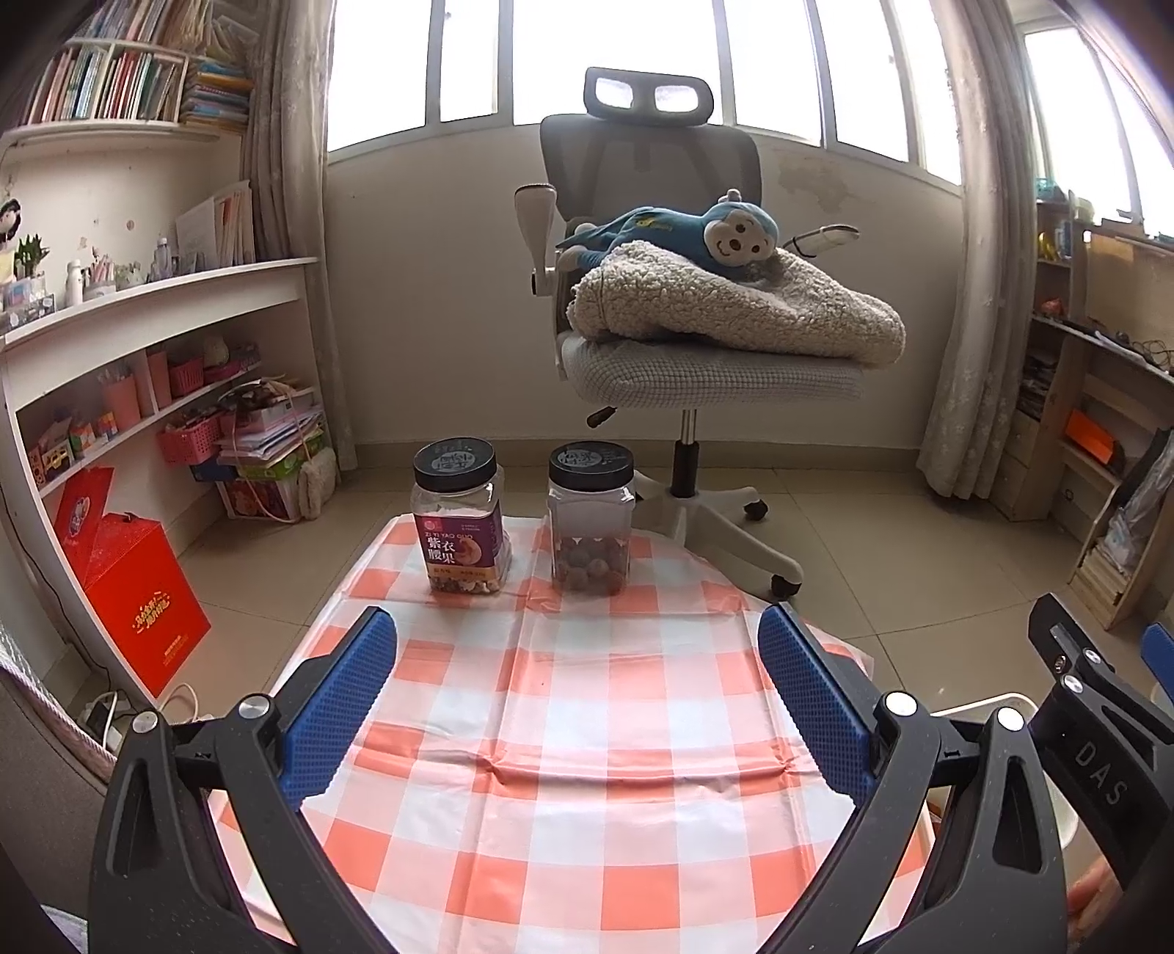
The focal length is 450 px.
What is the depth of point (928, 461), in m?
1.195
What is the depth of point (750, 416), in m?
1.367
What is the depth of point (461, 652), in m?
0.450
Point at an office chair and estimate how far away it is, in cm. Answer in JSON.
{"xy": [709, 376], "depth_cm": 54.2}
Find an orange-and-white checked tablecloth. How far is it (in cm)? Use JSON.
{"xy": [573, 734], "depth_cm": 36.1}
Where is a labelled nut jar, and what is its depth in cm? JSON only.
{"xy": [461, 516], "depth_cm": 47.7}
